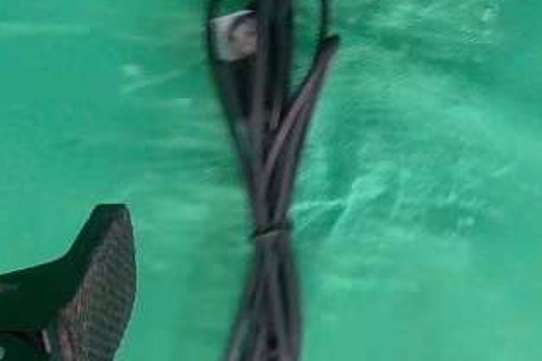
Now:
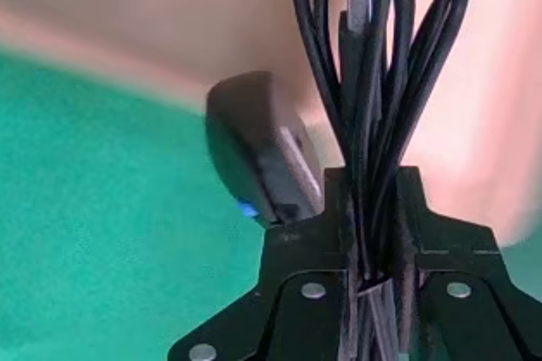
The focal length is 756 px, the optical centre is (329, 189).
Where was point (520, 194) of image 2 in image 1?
out of view
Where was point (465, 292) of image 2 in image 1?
on the gripper
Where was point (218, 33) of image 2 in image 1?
out of view
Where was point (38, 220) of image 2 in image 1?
out of view
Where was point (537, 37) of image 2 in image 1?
out of view
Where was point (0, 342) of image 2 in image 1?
out of view
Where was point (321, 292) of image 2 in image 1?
on the gripper
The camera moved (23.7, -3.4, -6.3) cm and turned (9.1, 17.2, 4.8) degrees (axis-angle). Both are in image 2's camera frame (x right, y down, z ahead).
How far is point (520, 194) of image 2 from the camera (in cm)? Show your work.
In image 1: out of view, so can't triangulate
Depth by eye ≈ 52.2 cm
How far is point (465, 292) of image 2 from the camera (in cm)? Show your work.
In image 1: it moves with the camera, so can't triangulate
Depth by eye ≈ 11.3 cm
